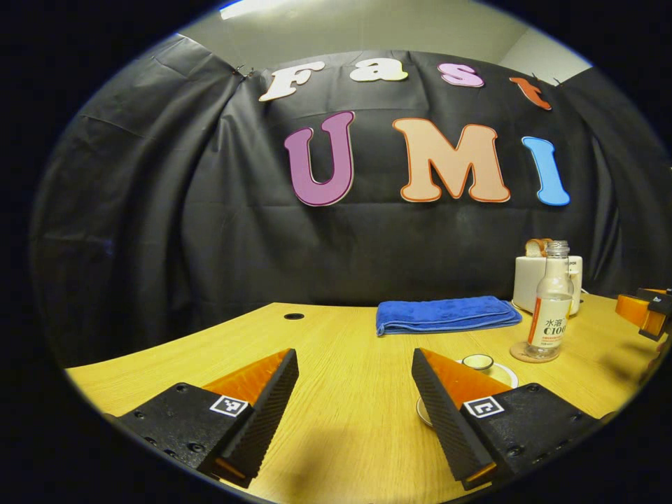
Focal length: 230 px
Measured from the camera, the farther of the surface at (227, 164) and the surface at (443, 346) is the surface at (227, 164).
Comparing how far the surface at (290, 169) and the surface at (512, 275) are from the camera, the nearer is the surface at (512, 275).
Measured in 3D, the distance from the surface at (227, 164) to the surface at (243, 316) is 22.6 inches.
